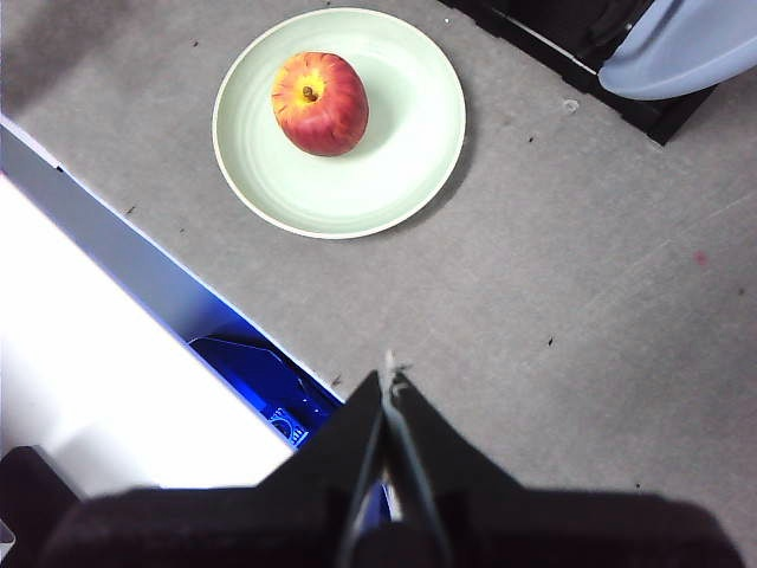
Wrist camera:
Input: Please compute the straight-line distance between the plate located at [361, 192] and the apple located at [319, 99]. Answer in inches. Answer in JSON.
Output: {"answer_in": 3.1}
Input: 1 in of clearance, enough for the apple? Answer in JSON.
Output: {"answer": false}
